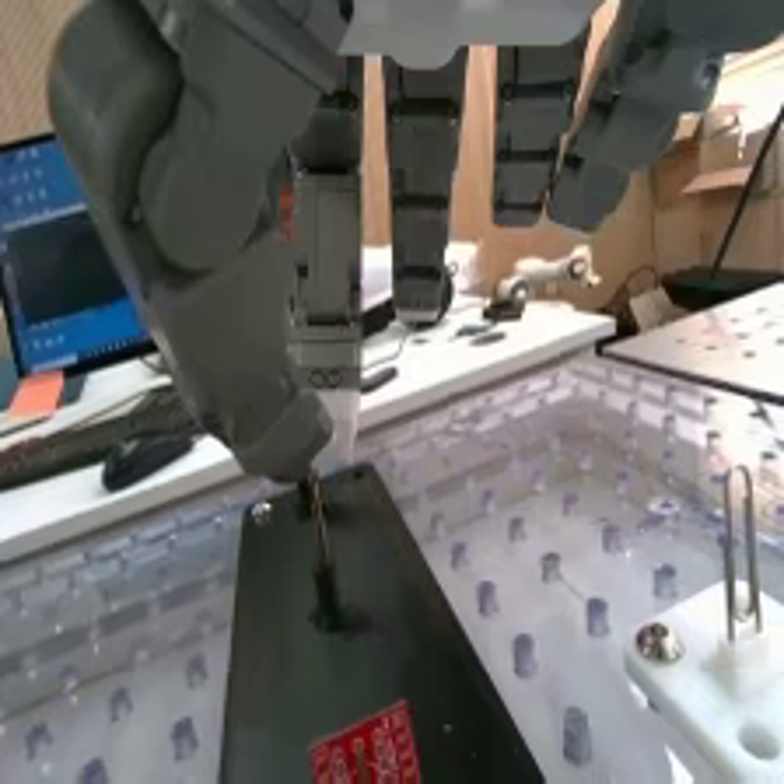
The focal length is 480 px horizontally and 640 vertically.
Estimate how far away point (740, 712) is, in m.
0.099
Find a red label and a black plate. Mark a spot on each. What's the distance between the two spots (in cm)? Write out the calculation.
Red label: at (369, 750), depth ≈ 8.9 cm
Black plate: at (351, 649), depth ≈ 14.0 cm
Difference across the image ≈ 1.0 cm
Depth difference = 14.0 - 8.9 = 5.1 cm
Distance = √(difference across the image² + depth difference²) = √(1.0² + 5.1²) = 5.2 cm
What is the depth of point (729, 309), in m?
0.360
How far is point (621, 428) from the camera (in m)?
0.240
